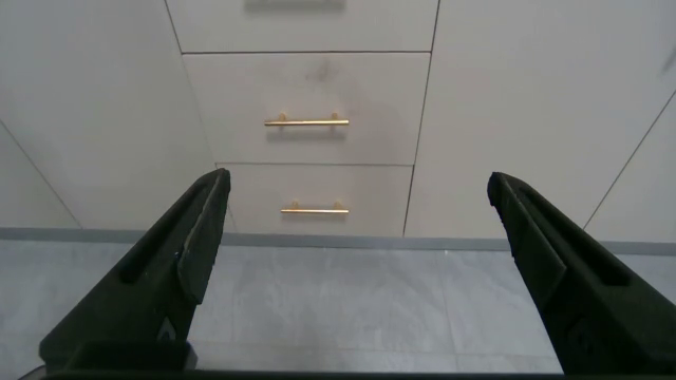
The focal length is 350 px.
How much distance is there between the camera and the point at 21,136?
69.0 cm

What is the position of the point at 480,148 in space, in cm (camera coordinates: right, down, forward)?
(27.2, -8.2, 65.1)

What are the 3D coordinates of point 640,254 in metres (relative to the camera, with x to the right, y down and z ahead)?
(0.831, 0.171, 0.936)

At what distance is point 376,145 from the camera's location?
2.132 ft

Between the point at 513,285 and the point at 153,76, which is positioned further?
the point at 513,285

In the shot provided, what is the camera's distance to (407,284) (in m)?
0.85

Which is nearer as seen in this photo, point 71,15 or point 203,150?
point 71,15

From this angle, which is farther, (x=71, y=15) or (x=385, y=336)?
(x=385, y=336)

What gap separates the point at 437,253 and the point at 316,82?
22.57 inches

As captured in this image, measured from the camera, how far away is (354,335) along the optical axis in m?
0.77

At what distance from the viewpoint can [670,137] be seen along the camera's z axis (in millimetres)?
626

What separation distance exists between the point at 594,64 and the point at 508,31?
0.16 meters

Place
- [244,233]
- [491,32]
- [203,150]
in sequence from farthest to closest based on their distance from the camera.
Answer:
[244,233]
[203,150]
[491,32]

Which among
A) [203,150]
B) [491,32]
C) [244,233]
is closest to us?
[491,32]

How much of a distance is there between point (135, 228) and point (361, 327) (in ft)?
2.01

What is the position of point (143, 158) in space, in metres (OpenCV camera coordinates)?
(-0.398, -0.068, 0.710)

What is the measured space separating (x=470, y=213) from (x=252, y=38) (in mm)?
568

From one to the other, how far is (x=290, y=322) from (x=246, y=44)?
587 millimetres

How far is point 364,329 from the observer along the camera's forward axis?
30.53 inches

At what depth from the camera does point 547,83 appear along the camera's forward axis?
0.56 metres

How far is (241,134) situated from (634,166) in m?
0.77

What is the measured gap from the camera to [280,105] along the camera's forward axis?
1.974 ft

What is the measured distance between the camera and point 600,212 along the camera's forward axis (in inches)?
30.11
